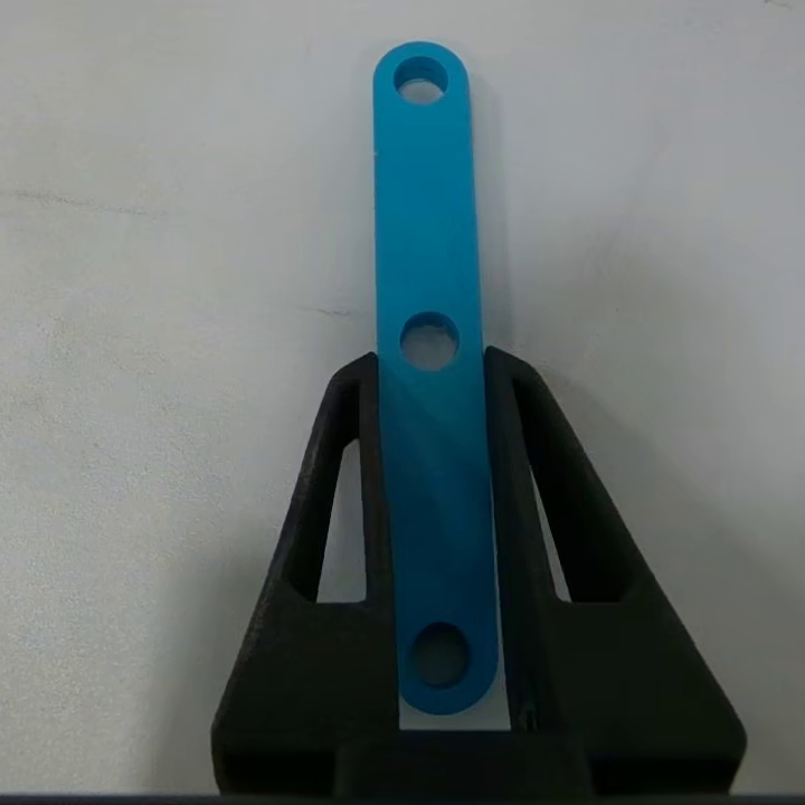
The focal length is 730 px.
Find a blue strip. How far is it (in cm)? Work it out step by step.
Position in the image: (426, 219)
Endpoints: (380, 380), (481, 375)
Span in pixels = sqrt((481 - 380)**2 + (380 - 375)**2) = 101 px
True span ~ 1.7 cm
Distance = focal length * true span / span in pixels = 730 * 1.7 / 101 = 12.3 cm
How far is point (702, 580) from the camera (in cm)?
11.9
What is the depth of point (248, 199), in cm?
13.7
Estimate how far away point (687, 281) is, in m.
0.13
